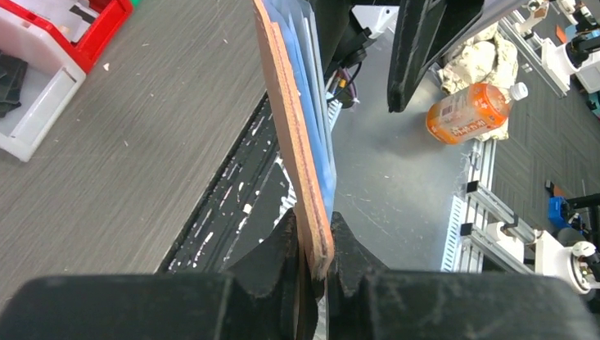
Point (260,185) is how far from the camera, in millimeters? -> 535 mm
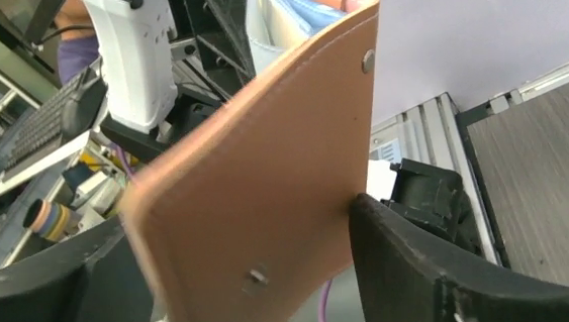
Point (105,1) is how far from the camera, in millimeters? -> 315 mm
